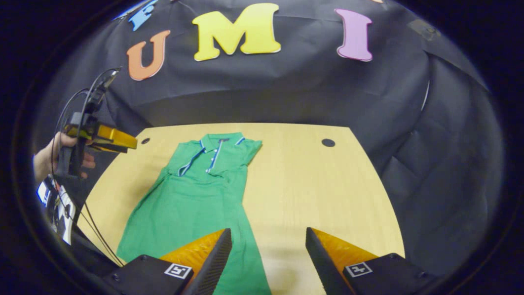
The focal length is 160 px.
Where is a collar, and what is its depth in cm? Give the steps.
Position in the image: (209, 142)
Opposite edges: (201, 145), (242, 133)
Apparent span = sqrt((242 - 201)^2 + (145 - 133)^2) = 43 px
True span ≈ 16.6 cm
Distance = focal length * true span / apparent span = 160 * 16.6 / 43 = 61.8 cm
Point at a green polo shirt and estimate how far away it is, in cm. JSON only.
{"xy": [190, 206], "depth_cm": 34.7}
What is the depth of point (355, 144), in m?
0.543
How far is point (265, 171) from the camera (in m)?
0.449
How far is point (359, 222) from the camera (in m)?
0.298
